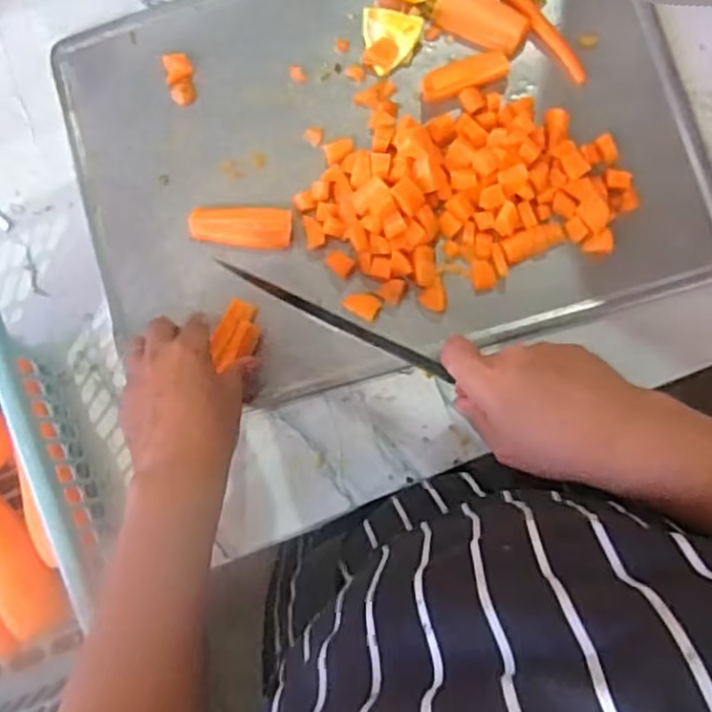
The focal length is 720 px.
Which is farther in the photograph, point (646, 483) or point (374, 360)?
point (374, 360)

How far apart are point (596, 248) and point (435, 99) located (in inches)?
6.30

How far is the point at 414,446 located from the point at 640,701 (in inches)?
13.71

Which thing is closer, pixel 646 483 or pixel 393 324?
pixel 646 483

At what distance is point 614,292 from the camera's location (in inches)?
19.97

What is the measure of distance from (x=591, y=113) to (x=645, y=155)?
50mm

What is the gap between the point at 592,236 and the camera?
507 mm

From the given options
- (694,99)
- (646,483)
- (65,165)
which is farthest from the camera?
(65,165)

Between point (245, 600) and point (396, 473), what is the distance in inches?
5.49

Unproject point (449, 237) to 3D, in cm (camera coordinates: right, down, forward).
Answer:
(6.8, -8.7, 52.2)

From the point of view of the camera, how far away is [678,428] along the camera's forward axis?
0.358m

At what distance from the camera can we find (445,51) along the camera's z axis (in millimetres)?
529

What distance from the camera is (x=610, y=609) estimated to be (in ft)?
0.731

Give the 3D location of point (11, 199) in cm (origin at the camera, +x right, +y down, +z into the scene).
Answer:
(-28.0, -12.7, 57.1)

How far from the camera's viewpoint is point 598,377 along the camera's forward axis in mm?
401

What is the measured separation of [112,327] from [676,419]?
407mm

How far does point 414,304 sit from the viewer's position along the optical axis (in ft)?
1.729

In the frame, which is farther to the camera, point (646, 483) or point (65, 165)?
point (65, 165)

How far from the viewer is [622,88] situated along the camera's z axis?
51.5cm

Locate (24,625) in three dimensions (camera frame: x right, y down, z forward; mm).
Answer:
(-240, 195, 528)

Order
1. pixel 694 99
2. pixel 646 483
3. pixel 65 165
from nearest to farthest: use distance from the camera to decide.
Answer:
pixel 646 483
pixel 694 99
pixel 65 165

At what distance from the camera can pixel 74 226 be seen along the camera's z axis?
566 mm

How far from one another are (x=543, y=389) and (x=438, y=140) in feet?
0.727
